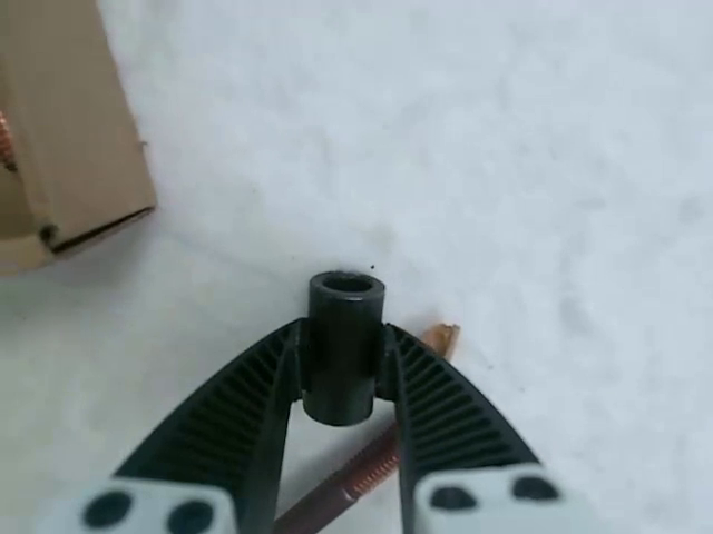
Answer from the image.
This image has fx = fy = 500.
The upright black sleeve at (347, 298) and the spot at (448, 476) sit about 5.4 centimeters from each other.
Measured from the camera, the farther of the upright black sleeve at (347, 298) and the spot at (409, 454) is the upright black sleeve at (347, 298).
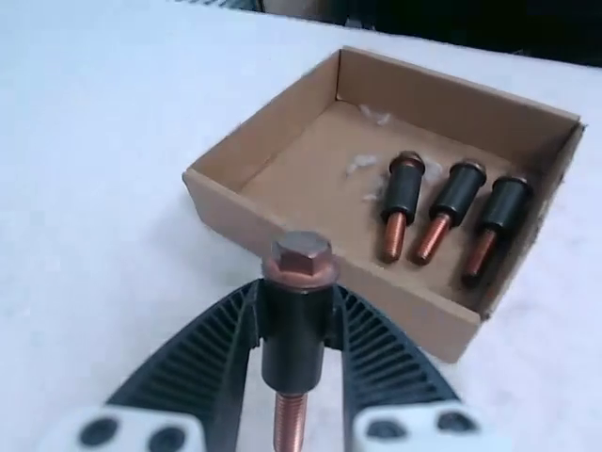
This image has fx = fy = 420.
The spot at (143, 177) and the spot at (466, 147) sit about 21.2 centimeters from each other.
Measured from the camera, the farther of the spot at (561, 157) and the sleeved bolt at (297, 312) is the spot at (561, 157).
